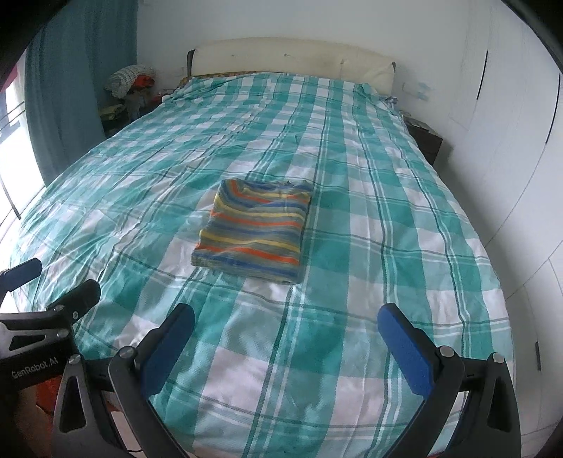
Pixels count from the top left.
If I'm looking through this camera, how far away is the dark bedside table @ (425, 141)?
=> Looks like 1.301 m.
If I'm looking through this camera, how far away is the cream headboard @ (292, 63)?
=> Looks like 1.199 m.
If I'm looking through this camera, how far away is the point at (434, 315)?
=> Looks like 0.312 m.
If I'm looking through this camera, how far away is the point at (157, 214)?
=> Looks like 0.441 m.
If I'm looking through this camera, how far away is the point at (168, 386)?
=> Looks like 0.226 m.
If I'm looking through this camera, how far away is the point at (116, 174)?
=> Looks like 0.568 m.
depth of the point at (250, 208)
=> I'd say 0.455 m.
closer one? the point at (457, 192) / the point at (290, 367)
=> It looks like the point at (290, 367) is nearer.
